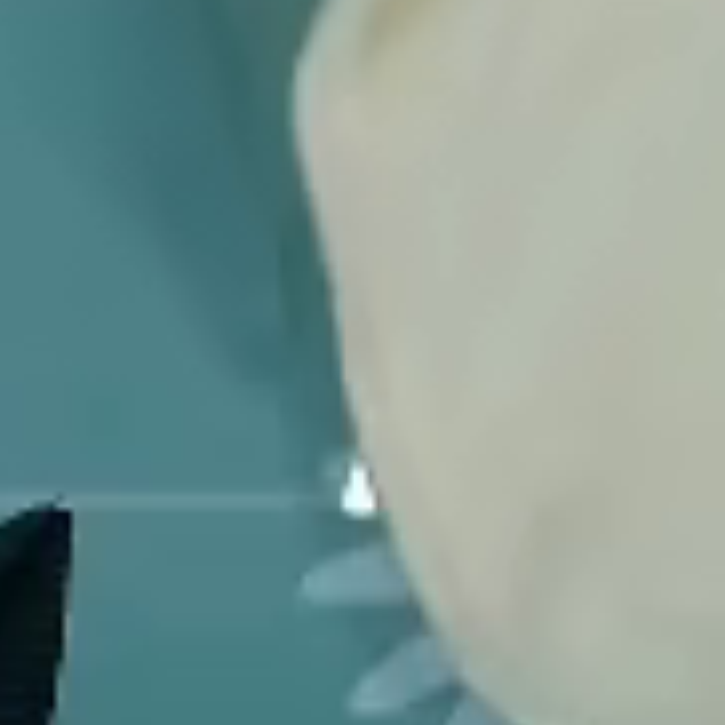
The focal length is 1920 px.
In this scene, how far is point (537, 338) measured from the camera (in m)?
0.282

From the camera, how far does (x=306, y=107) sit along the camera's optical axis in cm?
25.5

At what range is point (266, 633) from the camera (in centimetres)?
29.8

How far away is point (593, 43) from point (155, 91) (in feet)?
0.201

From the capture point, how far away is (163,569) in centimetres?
28.6

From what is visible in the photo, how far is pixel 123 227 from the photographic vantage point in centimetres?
25.5

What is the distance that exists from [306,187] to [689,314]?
66mm

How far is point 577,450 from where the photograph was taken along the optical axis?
29.5 cm

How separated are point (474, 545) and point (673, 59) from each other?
8.2 cm

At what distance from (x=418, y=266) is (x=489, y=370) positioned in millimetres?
22

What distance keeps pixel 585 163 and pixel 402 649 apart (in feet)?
0.286

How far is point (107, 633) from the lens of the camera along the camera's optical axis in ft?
0.947

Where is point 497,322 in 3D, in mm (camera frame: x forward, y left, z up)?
(279, -20, 6)

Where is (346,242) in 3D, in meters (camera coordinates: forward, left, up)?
(0.266, 0.002, 0.017)

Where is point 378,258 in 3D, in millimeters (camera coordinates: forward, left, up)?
(268, -2, 15)

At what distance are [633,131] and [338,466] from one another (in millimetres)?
66

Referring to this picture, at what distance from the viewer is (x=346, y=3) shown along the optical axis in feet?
0.817

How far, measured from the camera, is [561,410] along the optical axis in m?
0.290
